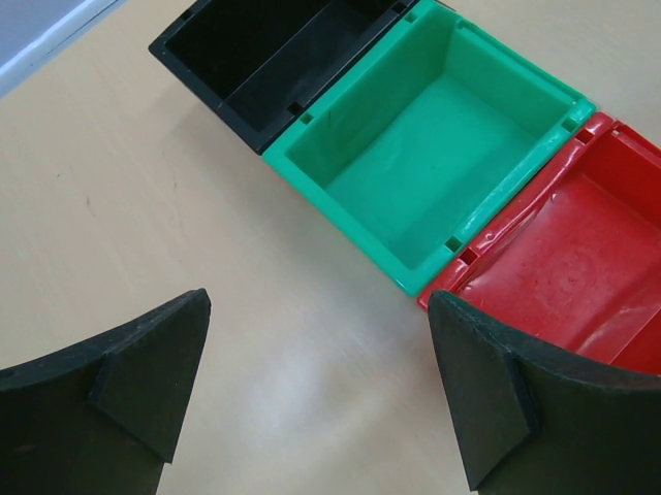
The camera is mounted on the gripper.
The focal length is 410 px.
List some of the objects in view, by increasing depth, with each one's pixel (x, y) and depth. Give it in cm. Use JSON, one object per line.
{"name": "red plastic bin", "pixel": [572, 263], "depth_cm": 26.4}
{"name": "green plastic bin", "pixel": [415, 150], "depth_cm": 29.9}
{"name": "black plastic bin", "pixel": [258, 65], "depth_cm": 33.4}

